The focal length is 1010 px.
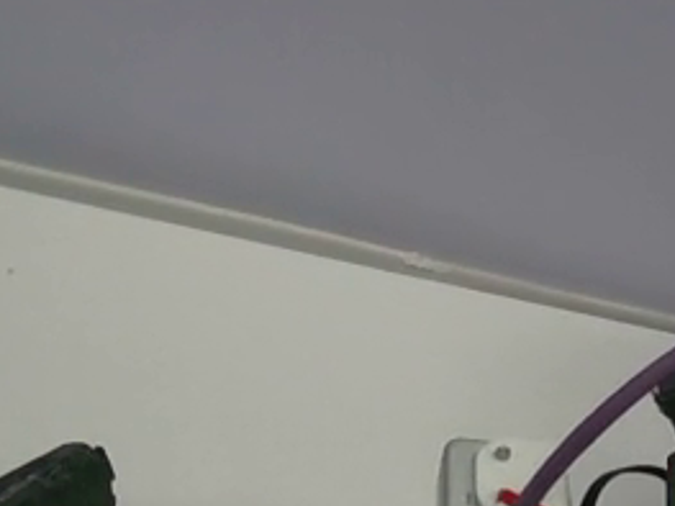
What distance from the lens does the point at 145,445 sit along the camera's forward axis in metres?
0.584

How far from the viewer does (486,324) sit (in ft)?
2.655

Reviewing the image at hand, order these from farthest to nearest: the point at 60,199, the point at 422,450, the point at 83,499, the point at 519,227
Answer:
the point at 519,227 → the point at 60,199 → the point at 422,450 → the point at 83,499

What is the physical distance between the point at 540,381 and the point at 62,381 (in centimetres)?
36.6

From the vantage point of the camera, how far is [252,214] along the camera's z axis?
0.812 m

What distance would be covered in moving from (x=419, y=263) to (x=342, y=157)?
121mm

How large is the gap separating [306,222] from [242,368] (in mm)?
194

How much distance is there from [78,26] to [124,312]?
0.195 m

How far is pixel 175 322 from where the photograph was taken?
2.215 ft

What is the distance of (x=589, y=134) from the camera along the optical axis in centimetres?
80.6

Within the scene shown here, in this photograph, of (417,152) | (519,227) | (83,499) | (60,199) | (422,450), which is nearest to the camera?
(83,499)

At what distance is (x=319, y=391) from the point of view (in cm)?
67.3

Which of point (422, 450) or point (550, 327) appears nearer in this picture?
point (422, 450)

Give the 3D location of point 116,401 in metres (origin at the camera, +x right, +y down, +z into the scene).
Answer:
(-0.130, 0.089, 0.603)

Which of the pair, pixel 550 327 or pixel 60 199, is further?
pixel 550 327

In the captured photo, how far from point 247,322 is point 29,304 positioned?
144mm

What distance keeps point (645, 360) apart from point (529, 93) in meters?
0.261

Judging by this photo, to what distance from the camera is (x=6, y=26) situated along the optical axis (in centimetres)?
69.5

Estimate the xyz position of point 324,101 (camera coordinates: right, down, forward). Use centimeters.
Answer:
(-0.8, -11.0, 75.9)

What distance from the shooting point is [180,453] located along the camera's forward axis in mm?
588

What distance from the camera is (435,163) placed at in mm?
807

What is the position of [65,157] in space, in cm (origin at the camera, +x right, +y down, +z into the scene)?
(-19.7, -6.8, 76.3)

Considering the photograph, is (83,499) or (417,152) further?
(417,152)
